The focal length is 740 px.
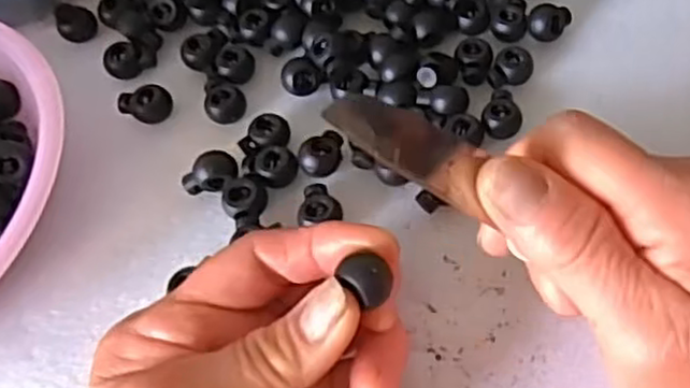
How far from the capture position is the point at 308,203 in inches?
12.29

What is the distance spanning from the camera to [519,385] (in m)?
0.269

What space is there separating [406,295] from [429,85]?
0.305 feet

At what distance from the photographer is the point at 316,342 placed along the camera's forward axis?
0.750 ft

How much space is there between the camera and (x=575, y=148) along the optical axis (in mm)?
198

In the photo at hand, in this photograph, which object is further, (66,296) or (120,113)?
(120,113)

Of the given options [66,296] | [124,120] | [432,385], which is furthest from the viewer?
[124,120]

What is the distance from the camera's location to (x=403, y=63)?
13.22 inches

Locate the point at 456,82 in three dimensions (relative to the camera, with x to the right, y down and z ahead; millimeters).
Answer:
(52, -51, 333)

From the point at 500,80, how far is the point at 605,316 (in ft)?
0.537

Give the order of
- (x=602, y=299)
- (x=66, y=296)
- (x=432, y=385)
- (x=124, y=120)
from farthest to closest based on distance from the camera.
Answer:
1. (x=124, y=120)
2. (x=66, y=296)
3. (x=432, y=385)
4. (x=602, y=299)

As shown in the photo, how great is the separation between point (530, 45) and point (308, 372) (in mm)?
194

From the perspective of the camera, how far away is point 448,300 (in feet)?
0.964

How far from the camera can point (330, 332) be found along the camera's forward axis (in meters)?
0.228

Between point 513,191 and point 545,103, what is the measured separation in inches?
5.64

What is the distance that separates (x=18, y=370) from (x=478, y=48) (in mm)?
224

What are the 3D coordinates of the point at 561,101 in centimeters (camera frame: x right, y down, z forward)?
(9.9, -4.2, 32.4)

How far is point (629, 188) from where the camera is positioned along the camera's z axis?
0.622 ft

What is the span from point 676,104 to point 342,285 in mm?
184

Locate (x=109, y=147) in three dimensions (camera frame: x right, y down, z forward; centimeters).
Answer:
(-10.0, -2.2, 35.9)

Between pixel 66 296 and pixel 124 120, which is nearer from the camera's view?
pixel 66 296

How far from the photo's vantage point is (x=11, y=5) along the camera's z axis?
1.288ft

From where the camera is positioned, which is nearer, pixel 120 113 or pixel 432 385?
pixel 432 385
